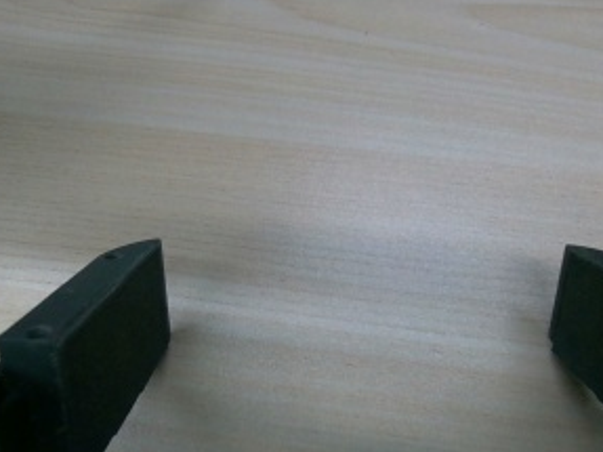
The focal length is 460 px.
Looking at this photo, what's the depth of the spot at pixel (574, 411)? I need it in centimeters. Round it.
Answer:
Close to 12 cm.
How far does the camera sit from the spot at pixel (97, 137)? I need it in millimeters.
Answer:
Depth: 177 mm.
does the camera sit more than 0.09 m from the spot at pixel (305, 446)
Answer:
yes
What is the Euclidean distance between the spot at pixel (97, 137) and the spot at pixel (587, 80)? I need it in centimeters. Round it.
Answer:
My estimate is 20 cm.
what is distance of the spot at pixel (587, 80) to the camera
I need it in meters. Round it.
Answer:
0.19 m, roughly.
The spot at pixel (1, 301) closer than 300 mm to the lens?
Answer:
yes
